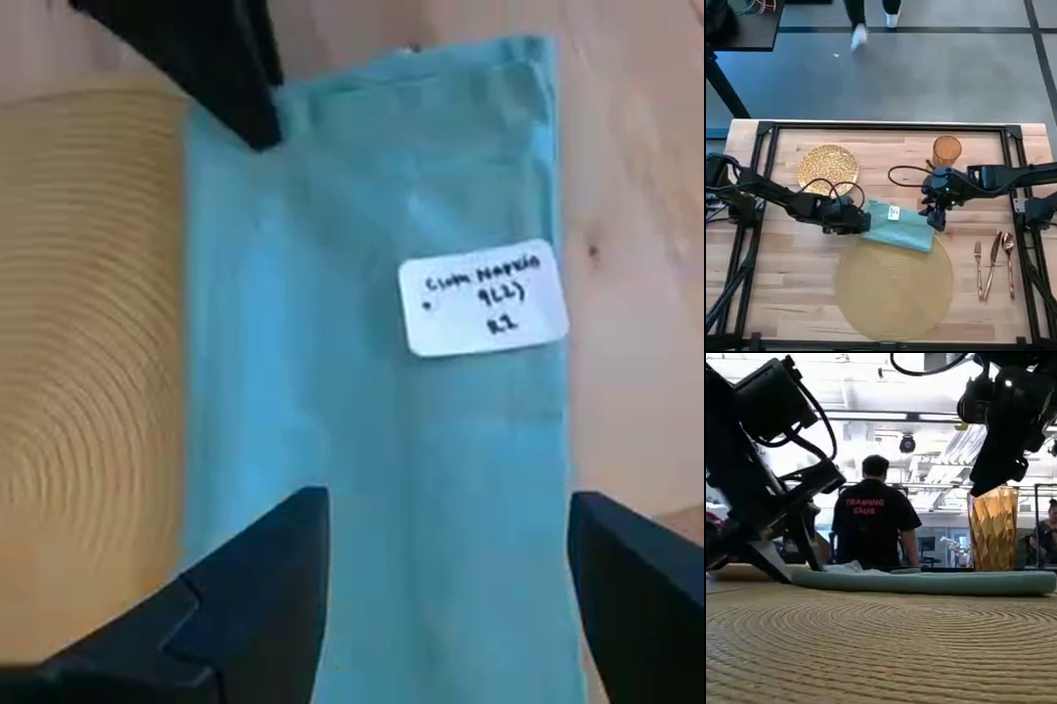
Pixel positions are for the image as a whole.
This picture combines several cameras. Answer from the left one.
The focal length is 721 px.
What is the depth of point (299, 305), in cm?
25.5
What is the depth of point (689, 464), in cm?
21.7
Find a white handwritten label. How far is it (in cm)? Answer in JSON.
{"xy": [484, 301], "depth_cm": 23.6}
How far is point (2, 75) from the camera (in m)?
0.328
